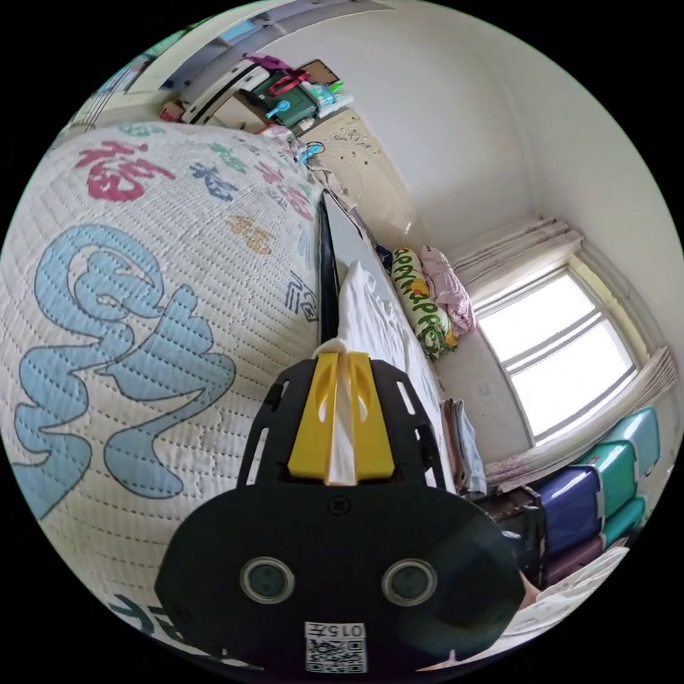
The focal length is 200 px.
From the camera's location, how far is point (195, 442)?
0.110m

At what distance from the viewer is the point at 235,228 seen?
226 mm

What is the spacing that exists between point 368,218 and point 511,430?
277.7 centimetres

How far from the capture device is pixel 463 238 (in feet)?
7.993

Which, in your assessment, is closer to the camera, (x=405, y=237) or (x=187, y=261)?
(x=187, y=261)

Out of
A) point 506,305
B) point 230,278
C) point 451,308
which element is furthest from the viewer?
point 506,305

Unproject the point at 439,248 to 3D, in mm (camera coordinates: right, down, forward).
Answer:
(1418, -1507, 2574)

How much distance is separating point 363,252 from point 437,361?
1.632m

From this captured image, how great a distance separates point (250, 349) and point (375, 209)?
2.564m

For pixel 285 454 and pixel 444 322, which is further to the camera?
pixel 444 322

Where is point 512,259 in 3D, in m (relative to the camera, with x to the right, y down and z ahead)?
(2.211, -1.178, 1.912)

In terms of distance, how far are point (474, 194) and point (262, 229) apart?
313.4cm

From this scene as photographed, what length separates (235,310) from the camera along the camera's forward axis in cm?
18.5

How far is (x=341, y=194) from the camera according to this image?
159.2 centimetres

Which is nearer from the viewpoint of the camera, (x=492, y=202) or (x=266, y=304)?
(x=266, y=304)

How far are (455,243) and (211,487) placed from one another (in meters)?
3.433

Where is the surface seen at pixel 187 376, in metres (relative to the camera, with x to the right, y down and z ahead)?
(-0.117, 0.020, 0.122)

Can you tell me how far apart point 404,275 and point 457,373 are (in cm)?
120.7

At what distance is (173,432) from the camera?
0.324 feet

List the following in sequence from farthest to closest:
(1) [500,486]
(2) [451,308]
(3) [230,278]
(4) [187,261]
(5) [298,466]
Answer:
(2) [451,308]
(1) [500,486]
(3) [230,278]
(4) [187,261]
(5) [298,466]

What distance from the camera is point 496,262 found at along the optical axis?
204.3 cm

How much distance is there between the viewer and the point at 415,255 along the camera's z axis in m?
2.155

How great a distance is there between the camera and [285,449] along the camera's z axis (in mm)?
67
